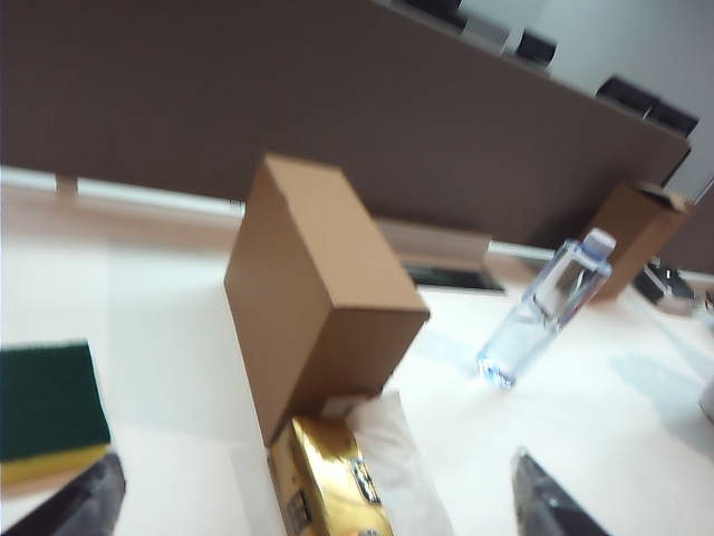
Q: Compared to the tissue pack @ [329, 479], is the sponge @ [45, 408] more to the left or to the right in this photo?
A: left
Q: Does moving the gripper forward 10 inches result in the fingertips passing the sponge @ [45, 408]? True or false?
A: true
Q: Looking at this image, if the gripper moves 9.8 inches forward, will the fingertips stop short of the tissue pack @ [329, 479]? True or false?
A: false
